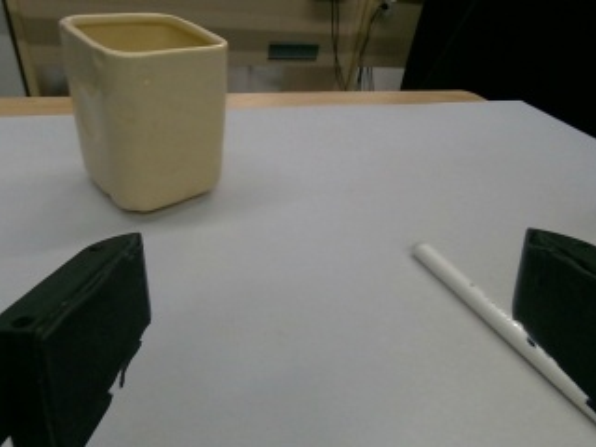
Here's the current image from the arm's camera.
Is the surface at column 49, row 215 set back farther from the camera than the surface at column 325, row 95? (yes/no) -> no
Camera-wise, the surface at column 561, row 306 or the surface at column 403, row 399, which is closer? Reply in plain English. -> The surface at column 561, row 306, by the look of it.
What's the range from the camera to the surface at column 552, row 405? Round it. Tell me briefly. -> Somewhere near 21 centimetres.
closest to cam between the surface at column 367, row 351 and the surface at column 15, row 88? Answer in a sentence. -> The surface at column 367, row 351 is closer.
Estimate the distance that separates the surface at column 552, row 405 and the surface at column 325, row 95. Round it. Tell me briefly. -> Close to 47 centimetres.
